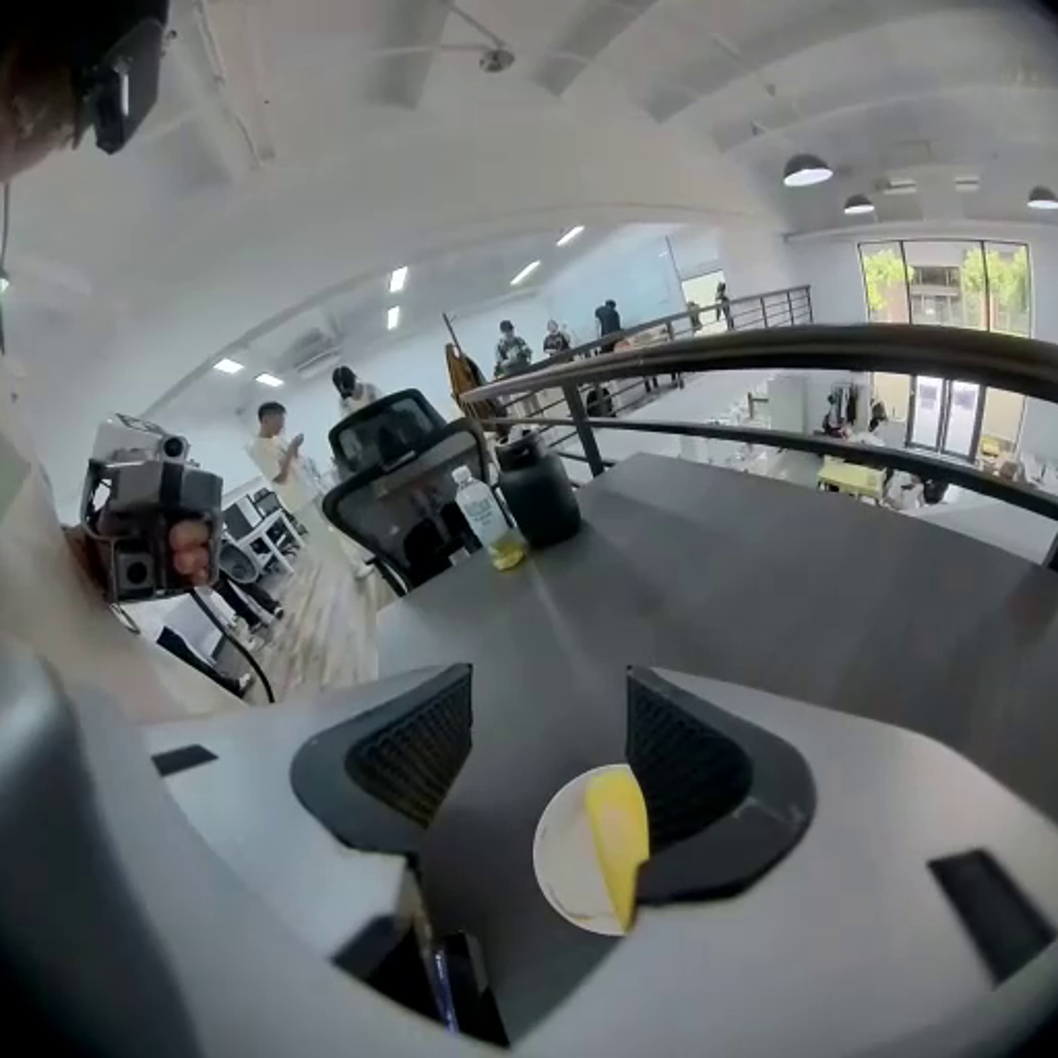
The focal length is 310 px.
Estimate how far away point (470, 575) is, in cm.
62.5
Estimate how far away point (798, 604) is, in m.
0.308
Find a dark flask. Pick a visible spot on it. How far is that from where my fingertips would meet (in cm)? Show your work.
Where the fingertips would meet: at (522, 671), depth ≈ 10.7 cm
Dark flask: at (540, 494), depth ≈ 54.8 cm
Ahead = object depth − fingertip depth = 54.8 − 10.7 = 44.1 cm
Right of the fingertips ≈ 0.5 cm
Down from the fingertips ≈ -10.6 cm
Straight-line distance = √(ahead² + right² + down²) = √(44.1² + 0.5² + (-10.6)²) = 45.4 cm
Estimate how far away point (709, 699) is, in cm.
6.6
